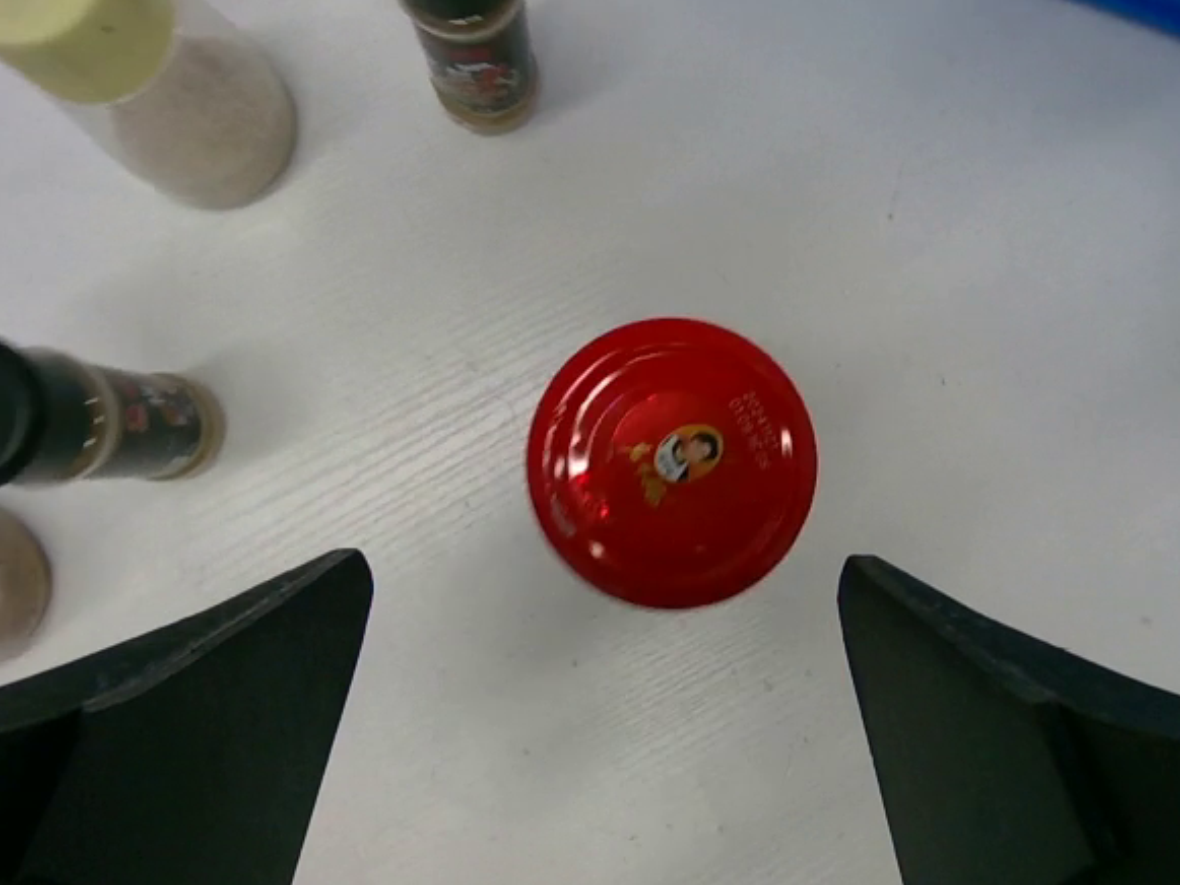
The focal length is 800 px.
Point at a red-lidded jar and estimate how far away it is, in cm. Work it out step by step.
Pixel: (671, 461)
Edge pixels: (527, 463), (815, 463)
Span in pixels = 815 - 527 = 288 px
Actual span ≈ 6.4 cm
Depth = focal length × actual span / span in pixels = 800 × 6.4 / 288 = 17.8 cm
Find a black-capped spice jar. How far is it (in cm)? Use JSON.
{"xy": [472, 25], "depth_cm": 22.6}
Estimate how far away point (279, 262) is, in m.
0.297
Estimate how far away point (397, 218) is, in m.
0.299
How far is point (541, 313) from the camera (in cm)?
30.3
